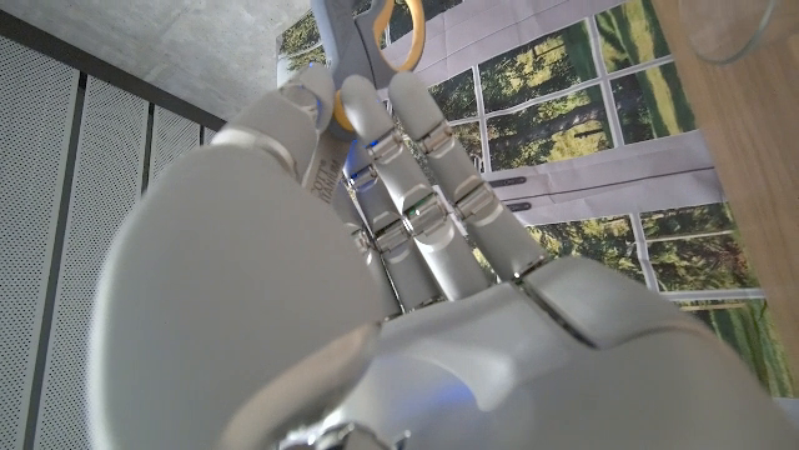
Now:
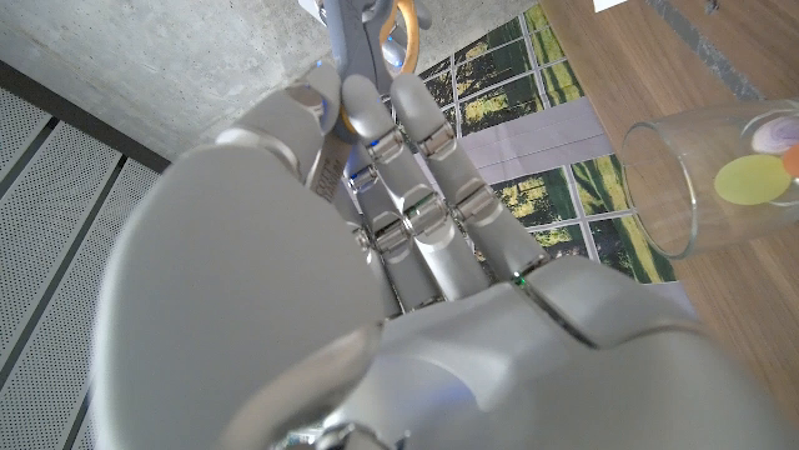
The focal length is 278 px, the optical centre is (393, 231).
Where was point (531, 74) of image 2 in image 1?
out of view
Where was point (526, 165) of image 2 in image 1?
[543, 23]
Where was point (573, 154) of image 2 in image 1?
[598, 4]
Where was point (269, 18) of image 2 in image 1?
out of view
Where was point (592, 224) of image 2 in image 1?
[613, 82]
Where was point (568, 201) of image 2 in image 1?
[589, 60]
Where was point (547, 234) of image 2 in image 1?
[565, 100]
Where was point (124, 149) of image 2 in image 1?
[79, 63]
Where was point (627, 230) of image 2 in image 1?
[650, 83]
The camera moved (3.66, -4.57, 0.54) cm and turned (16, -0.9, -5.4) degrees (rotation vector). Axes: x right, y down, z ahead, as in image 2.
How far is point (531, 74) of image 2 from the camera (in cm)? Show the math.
Match in image 1: out of view, so can't triangulate
Estimated depth ≈ 68.7 cm
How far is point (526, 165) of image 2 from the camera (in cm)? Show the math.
Match in image 1: (543, 23)
Lens distortion: small, but non-square pixels can throw off triangulation
Estimated depth ≈ 59.7 cm
